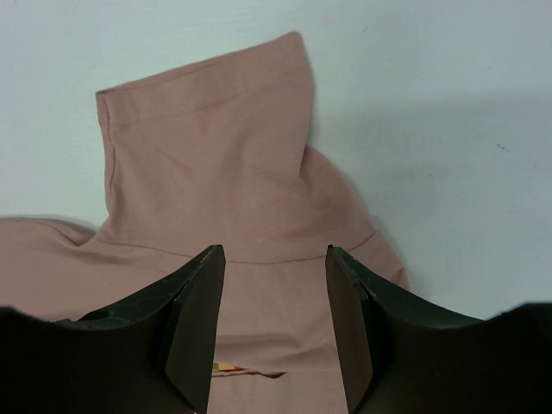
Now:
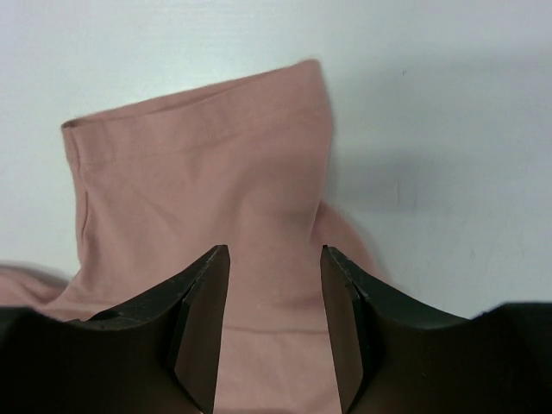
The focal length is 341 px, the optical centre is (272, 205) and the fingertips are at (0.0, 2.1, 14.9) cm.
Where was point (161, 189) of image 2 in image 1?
[177, 143]
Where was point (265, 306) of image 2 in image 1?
[264, 240]
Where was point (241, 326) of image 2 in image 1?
[245, 261]
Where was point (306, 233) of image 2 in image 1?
[295, 174]
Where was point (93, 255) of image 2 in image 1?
[119, 204]
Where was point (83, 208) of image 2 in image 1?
[111, 164]
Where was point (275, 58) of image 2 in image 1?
[265, 30]
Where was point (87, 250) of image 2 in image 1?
[114, 200]
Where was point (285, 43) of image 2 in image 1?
[273, 19]
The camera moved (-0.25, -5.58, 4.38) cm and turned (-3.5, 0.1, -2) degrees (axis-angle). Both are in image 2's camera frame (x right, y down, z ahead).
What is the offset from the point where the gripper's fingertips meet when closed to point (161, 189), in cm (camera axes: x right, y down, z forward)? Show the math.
Match in image 1: (177, 143)
Lens distortion: small
Without the rotation = (177, 143) rotated by (3.5, -0.1, 2) degrees = (178, 118)
Parallax in y = 118 − 189 = -71 px
Pixels from centre = 118 − 205 = -87 px
Depth = (focal length × move down − pixels from centre × move ahead) / parallax = (341 × (-5.58) − (-87) × 4.38) / (-71) = (-1902.78 − (-381.06)) / (-71) = -1521.72 / (-71) = 21.4 cm
Right of the camera = (x − centre x) × depth / focal length = (161 − 272) × 21.4 / 341 = -7.0 cm
Down from the camera = (y − centre y) × depth / focal length = (189 − 205) × 21.4 / 341 = -1.0 cm
From the fingertips = (right, down, depth) − fingertips = (-7.0, -1.0, 21.4) − (0.0, 2.1, 14.9) = (-7.0, -3.1, 6.5) cm
Is that point where the fingertips would close? no
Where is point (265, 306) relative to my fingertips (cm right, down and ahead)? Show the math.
Match in image 1: (264, 240)
Lens distortion: small
Without the rotation = (264, 240) rotated by (3.5, -0.1, 2) degrees = (263, 219)
Parallax in y = 219 − 306 = -87 px
Pixels from centre = 219 − 205 = 14 px
Depth = (focal length × move down − pixels from centre × move ahead) / parallax = (341 × (-5.58) − 14 × 4.38) / (-87) = (-1902.78 − 61.32) / (-87) = -1964.1 / (-87) = 22.6 cm
Right of the camera = (x − centre x) × depth / focal length = (265 − 272) × 22.6 / 341 = -0.5 cm
Down from the camera = (y − centre y) × depth / focal length = (306 − 205) × 22.6 / 341 = 6.7 cm
From the fingertips = (right, down, depth) − fingertips = (-0.5, 6.7, 22.6) − (0.0, 2.1, 14.9) = (-0.5, 4.6, 7.7) cm
Is that point where the fingertips would close? no
